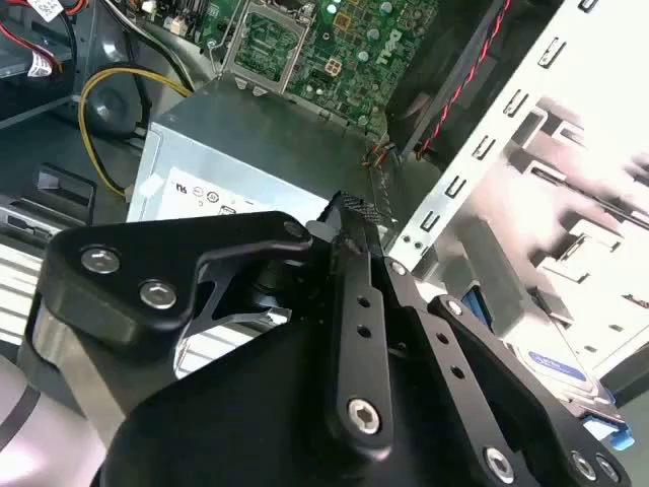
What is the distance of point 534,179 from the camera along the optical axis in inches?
14.33

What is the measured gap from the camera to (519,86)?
0.546 ft

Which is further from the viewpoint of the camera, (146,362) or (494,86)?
(494,86)

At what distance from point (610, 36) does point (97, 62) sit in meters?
0.404

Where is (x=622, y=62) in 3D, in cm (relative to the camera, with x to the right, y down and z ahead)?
(23.8, -14.1, 31.6)

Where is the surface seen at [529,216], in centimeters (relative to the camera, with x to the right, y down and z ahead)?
(19.9, -2.3, 38.4)

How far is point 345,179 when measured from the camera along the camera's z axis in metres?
0.251

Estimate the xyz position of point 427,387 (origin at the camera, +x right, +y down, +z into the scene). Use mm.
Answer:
(22, 31, 86)

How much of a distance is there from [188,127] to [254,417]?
179 millimetres

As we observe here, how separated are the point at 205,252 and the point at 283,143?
174 millimetres

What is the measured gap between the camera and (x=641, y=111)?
33.5cm

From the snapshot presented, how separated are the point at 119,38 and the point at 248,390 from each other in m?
0.340

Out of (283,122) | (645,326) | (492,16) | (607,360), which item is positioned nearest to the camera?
(492,16)

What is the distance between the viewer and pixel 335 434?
0.200 feet

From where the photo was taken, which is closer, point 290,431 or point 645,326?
point 290,431

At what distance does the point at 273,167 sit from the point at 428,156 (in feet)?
0.268

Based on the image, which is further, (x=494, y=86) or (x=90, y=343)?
(x=494, y=86)

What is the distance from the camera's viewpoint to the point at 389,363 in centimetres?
9.2

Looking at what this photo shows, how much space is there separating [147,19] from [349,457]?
33.8cm

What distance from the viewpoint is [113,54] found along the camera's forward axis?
32.0 cm

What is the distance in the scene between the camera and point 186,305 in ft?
0.247

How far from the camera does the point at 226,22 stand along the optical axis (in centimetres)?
29.7

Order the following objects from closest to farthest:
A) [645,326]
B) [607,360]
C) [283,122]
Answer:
1. [283,122]
2. [645,326]
3. [607,360]
